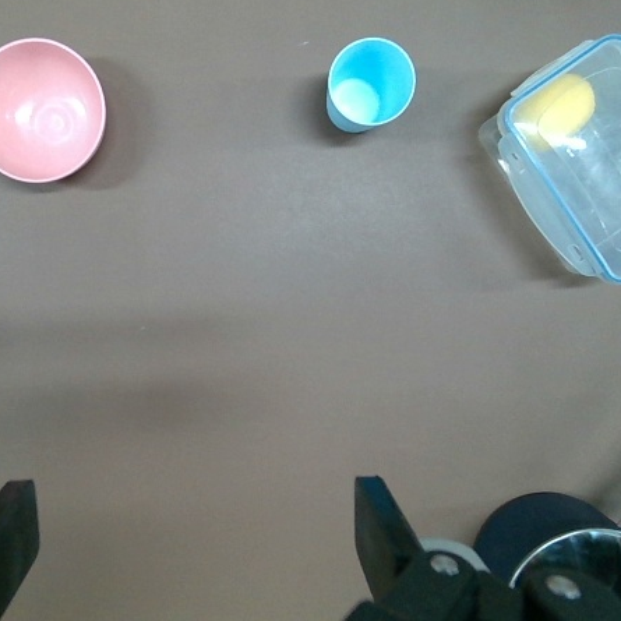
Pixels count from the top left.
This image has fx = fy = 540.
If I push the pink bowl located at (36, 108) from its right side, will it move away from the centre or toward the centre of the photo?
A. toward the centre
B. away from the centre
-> B
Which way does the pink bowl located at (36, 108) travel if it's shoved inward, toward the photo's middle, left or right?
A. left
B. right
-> B
